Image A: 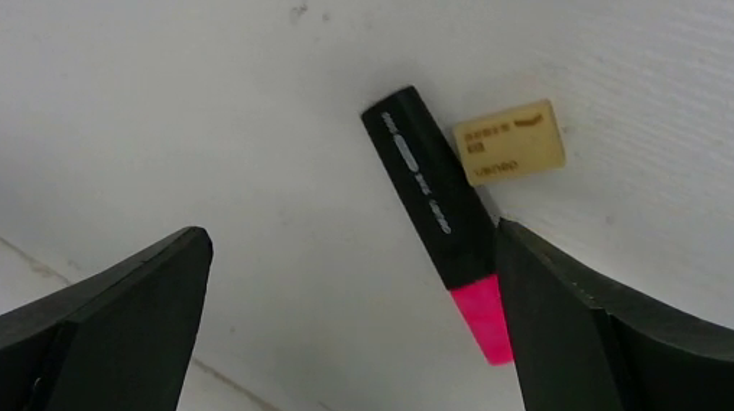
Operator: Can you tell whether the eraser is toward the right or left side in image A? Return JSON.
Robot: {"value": "right"}
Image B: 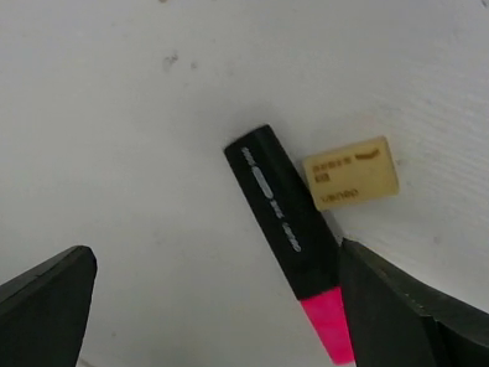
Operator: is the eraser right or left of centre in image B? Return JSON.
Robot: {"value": "right"}
